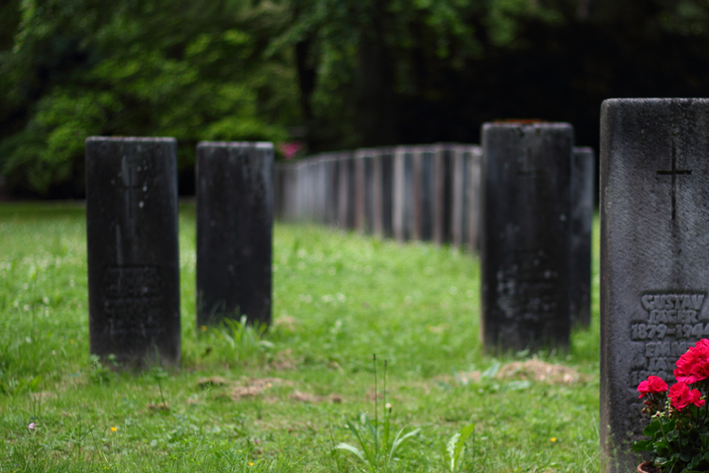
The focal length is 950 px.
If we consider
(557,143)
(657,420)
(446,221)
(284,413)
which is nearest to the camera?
(657,420)

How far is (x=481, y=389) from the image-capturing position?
625 cm

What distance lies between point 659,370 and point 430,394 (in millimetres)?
2114

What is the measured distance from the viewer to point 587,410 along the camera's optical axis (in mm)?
5699

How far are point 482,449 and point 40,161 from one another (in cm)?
1760

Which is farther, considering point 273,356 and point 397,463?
point 273,356

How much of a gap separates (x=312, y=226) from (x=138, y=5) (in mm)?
6145

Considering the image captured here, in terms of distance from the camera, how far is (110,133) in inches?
841

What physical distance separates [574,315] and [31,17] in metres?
8.16

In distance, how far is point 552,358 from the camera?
7080 millimetres

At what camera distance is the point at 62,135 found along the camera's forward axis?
776 inches

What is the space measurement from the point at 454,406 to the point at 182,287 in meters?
4.30

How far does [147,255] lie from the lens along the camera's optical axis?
21.6 ft

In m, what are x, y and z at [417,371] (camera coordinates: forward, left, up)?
(6.81, -0.45, -0.97)

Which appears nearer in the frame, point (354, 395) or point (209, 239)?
point (354, 395)

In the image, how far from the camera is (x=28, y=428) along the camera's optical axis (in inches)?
195

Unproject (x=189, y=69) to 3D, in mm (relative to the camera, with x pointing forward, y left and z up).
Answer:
(20992, 3609, 3656)

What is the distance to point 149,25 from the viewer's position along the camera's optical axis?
793 inches

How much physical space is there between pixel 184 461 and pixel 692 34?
79.6ft

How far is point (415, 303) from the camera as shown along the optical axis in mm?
9588

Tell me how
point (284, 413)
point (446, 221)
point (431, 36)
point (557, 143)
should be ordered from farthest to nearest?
point (431, 36), point (446, 221), point (557, 143), point (284, 413)

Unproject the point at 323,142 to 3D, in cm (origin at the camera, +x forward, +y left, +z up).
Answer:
(2496, 81, 245)
